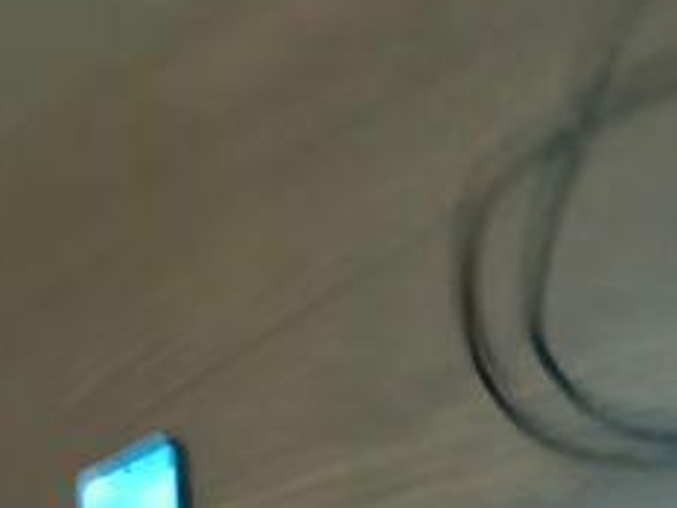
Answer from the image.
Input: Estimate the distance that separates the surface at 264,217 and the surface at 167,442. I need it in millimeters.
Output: 144 mm
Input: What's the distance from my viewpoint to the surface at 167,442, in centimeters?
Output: 55.3 cm
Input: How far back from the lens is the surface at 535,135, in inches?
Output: 19.5 in
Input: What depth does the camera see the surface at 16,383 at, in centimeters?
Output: 66.7 cm
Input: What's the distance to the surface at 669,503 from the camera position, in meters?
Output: 0.380 m
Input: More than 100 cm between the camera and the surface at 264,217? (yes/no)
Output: No
